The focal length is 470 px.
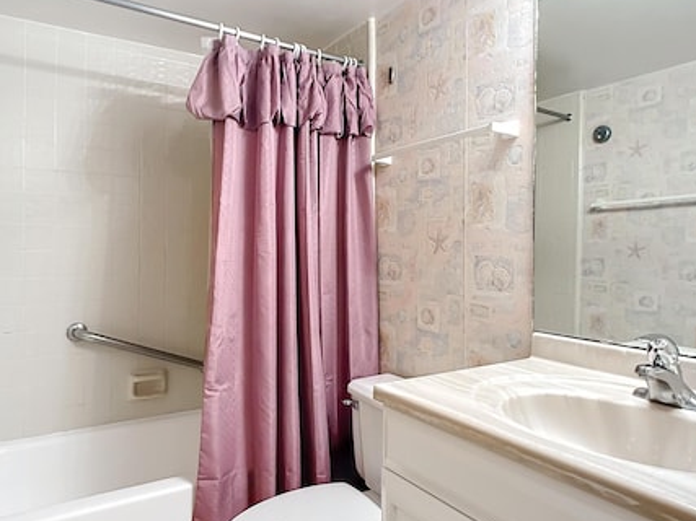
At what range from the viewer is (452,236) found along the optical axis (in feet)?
4.98

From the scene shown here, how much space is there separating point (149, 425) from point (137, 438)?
0.07m

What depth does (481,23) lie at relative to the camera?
1.40 metres

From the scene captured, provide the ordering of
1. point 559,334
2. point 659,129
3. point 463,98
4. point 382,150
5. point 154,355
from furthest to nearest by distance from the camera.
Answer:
point 154,355, point 382,150, point 463,98, point 559,334, point 659,129

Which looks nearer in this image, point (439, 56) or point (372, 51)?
point (439, 56)

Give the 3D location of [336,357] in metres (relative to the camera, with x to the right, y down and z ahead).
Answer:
(-0.04, 0.37, 1.80)

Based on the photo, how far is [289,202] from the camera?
1653 mm

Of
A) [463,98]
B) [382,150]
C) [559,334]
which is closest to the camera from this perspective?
[559,334]

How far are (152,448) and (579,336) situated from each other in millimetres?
1840

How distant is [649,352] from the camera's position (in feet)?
3.20

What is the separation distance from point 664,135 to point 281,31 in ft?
5.02

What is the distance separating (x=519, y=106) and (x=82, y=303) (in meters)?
1.91

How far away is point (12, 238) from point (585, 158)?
2.13 metres

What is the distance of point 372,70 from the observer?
1841 mm

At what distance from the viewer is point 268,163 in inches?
62.5

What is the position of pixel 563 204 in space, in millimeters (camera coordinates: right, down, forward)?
(576, -152, 1233)

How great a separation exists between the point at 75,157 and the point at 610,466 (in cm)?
219

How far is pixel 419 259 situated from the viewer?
5.43 ft

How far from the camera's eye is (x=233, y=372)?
159 centimetres

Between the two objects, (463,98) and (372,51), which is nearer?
(463,98)

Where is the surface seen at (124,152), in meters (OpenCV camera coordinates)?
(-1.01, -0.50, 2.11)

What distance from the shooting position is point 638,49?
1075 mm

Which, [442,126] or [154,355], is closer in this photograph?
[442,126]
